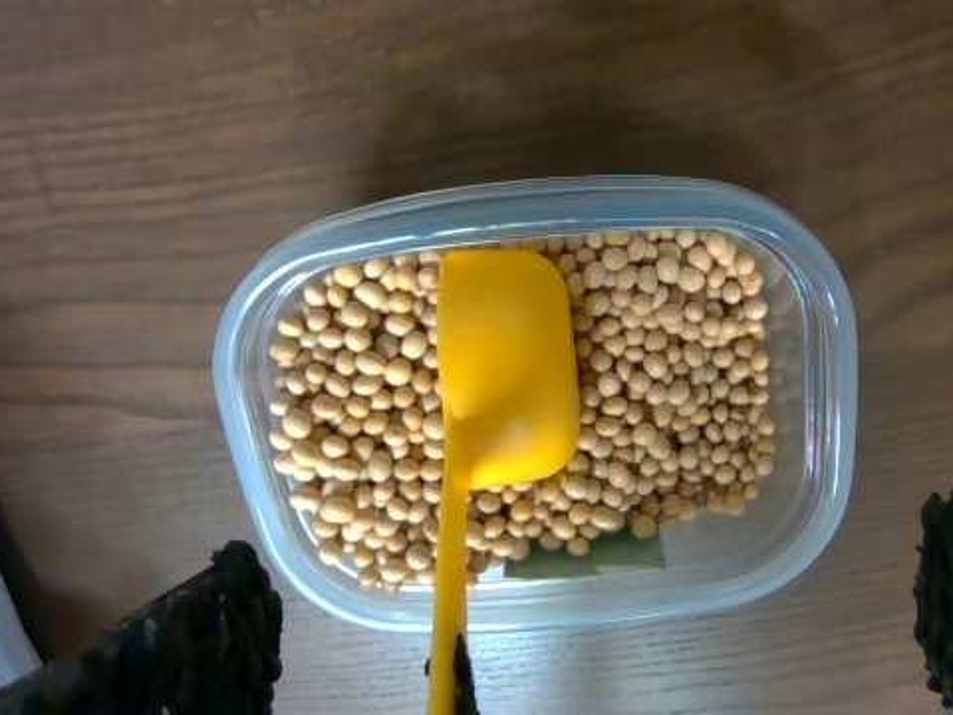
Viewing this image upside down (turned, not mirrored), which side of the beans seen at column 670, row 378 is the yellow scoop seen at column 507, row 368 on, right or left?
right

If you trim the photo inward from its left edge, which gets cut off first, the beans seen at column 670, row 378 or the yellow scoop seen at column 507, row 368?
the yellow scoop

